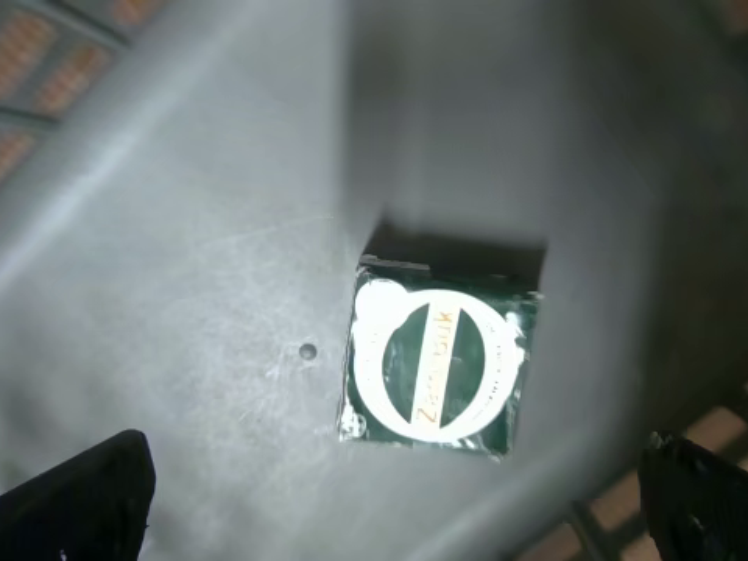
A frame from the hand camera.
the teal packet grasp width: 6 centimeters
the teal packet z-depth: 17 centimeters
